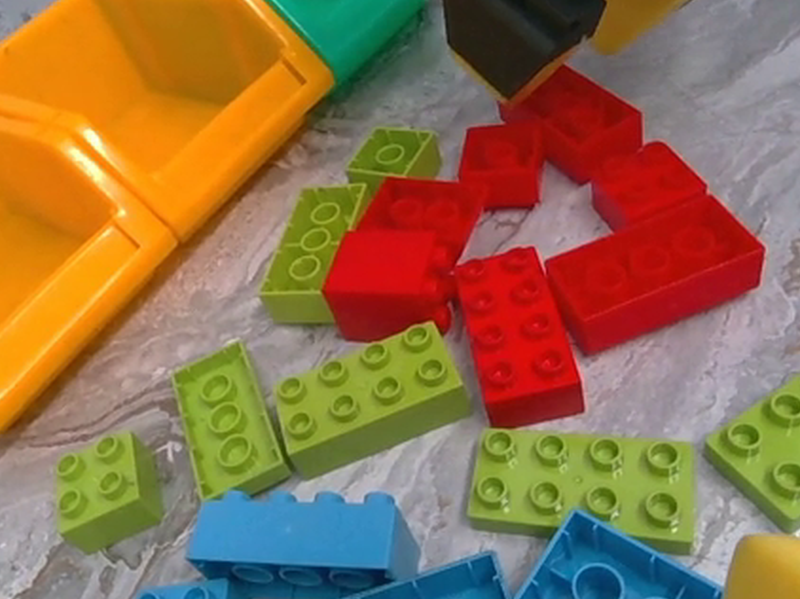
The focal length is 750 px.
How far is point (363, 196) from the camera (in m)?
0.323
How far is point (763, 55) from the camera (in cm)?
33.6
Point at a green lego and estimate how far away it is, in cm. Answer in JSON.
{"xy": [533, 476], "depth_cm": 22.8}
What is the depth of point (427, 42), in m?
0.431
